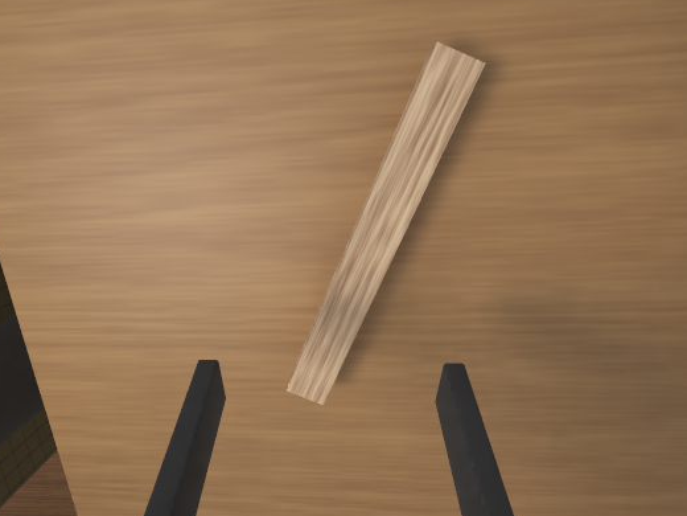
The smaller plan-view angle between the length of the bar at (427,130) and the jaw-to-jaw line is 68°.
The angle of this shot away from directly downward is 15°.
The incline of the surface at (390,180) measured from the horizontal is 0°.
